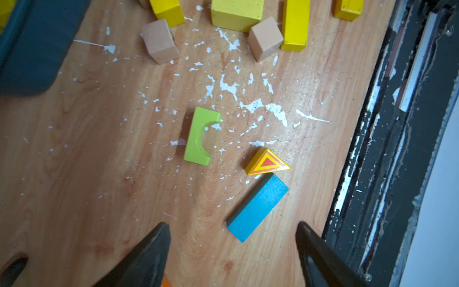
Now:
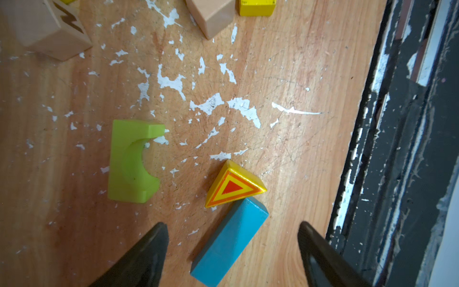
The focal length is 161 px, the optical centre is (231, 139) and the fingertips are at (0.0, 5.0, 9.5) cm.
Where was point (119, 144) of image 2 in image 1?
[198, 122]
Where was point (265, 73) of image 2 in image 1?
[293, 88]
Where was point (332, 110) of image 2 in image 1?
[339, 120]
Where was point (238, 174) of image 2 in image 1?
[272, 154]
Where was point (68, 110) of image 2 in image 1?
[156, 97]
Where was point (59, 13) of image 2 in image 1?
[171, 36]
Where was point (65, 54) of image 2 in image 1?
[163, 60]
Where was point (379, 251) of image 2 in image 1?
[368, 233]
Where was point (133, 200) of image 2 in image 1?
[200, 163]
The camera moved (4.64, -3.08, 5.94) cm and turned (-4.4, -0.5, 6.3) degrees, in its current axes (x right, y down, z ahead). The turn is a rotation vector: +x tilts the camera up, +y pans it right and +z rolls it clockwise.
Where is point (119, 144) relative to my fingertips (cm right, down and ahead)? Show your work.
In image 1: (198, 122)
Lens distortion: small
Corrected for the turn = (198, 122) rotated by (4.4, 0.5, -6.3) degrees = (197, 113)
Disparity in x = 197 - 119 = 78 px
Pixels from centre = 197 - 231 = -34 px
Depth = (focal length * move right - pixels from centre * move ahead) / disparity = (161 * 4.64 - (-34) * 5.94) / 78 = (747.04 - (-201.96)) / 78 = 949 / 78 = 12.2 cm
Right of the camera = (x - centre x) * depth / focal length = (119 - 231) * 12.2 / 161 = -8.5 cm
Down from the camera = (y - centre y) * depth / focal length = (144 - 139) * 12.2 / 161 = 0.4 cm
Offset = (right, down, depth) - fingertips = (-8.5, 0.4, 12.2) - (0.0, 5.0, 9.5) = (-8.5, -4.6, 2.7) cm
Would closing now pinch that exact spot? no
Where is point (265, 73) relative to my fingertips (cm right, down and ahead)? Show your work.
In image 1: (293, 88)
Lens distortion: small
Corrected for the turn = (293, 88) rotated by (4.4, 0.5, -6.3) degrees = (290, 67)
Disparity in x = 290 - 265 = 25 px
Pixels from centre = 290 - 231 = 59 px
Depth = (focal length * move right - pixels from centre * move ahead) / disparity = (161 * 4.64 - 59 * 5.94) / 25 = (747.04 - 350.46) / 25 = 396.58 / 25 = 15.9 cm
Right of the camera ≈ 3.3 cm
Down from the camera ≈ -6.1 cm
Offset = (right, down, depth) - fingertips = (3.3, -6.1, 15.9) - (0.0, 5.0, 9.5) = (3.3, -11.1, 6.4) cm
Would closing now pinch that exact spot? no
